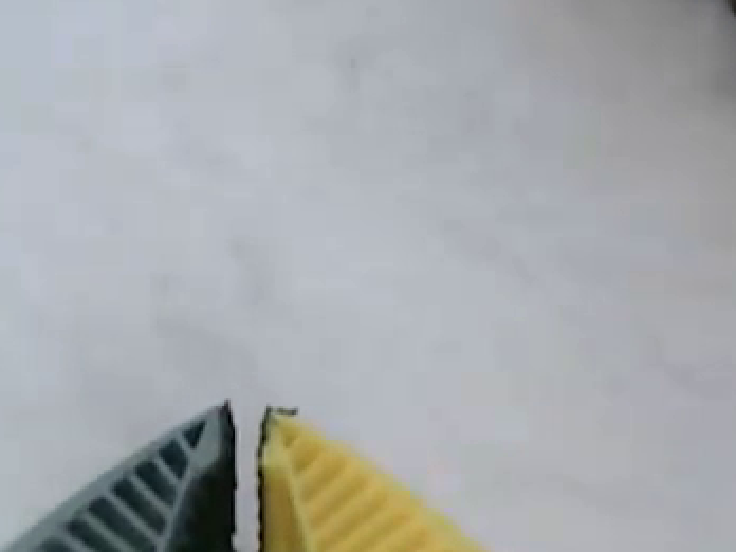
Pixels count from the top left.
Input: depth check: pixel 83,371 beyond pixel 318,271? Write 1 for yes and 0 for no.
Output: 1
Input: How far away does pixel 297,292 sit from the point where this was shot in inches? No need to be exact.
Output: Roughly 7 inches from the viewpoint.
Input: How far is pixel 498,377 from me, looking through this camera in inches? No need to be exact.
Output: It's 6 inches away.
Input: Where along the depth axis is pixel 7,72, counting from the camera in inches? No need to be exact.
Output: The camera is 9 inches from pixel 7,72.
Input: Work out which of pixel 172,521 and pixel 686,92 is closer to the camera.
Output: Looks like pixel 172,521.
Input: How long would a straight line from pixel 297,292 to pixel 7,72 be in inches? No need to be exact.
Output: The distance is about 4 inches.
